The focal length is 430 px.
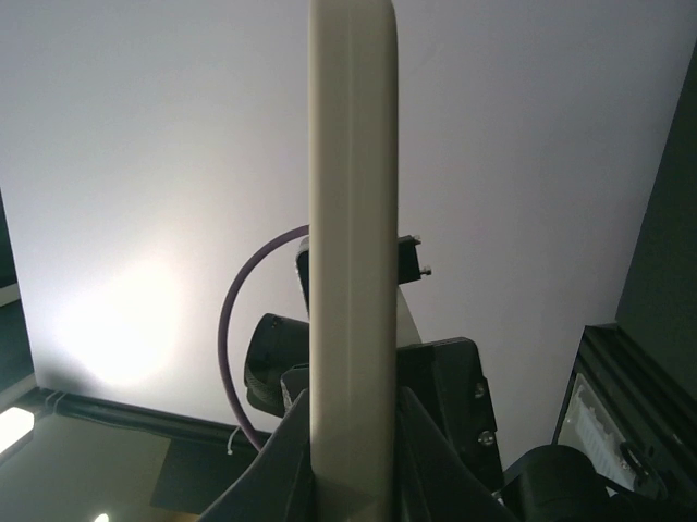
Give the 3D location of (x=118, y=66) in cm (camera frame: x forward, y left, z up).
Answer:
(59.7, 32.0, 27.7)

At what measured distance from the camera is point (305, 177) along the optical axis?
0.596 meters

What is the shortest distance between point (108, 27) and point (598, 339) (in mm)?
788

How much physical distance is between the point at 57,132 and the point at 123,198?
0.140 meters

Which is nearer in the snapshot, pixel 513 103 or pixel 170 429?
pixel 513 103

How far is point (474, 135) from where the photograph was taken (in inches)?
21.91

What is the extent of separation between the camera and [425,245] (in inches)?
24.03

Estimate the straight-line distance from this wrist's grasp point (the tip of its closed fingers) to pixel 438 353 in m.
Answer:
0.108

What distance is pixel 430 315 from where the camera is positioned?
0.640 m

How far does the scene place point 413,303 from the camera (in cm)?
63.9

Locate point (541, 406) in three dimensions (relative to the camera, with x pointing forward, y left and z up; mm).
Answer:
(650, -304, -221)

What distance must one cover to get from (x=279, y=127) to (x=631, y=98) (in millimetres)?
442

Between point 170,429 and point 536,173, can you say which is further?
point 170,429

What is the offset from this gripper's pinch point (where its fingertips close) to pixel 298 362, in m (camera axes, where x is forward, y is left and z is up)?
(0.197, 0.034, -0.036)

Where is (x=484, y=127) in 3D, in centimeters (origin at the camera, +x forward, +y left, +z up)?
(55.2, -18.2, 17.5)

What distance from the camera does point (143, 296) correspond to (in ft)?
2.320

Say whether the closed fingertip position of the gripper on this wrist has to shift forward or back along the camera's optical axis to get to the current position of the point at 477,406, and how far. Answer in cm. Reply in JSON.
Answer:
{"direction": "forward", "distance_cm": 10.5}

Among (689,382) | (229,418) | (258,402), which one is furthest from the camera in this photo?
(229,418)

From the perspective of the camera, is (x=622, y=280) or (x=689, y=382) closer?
(x=689, y=382)

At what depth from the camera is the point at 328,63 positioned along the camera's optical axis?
59 millimetres

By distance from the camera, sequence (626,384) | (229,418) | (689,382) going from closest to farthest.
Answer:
(689,382), (626,384), (229,418)

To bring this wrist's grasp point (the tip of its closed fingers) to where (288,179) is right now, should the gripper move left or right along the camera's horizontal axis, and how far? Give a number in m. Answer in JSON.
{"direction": "left", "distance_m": 0.082}

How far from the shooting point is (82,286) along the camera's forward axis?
0.725m

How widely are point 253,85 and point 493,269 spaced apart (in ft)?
1.369

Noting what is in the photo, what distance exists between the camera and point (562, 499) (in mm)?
302

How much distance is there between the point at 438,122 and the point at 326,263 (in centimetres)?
54.9

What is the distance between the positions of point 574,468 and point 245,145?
52.8cm
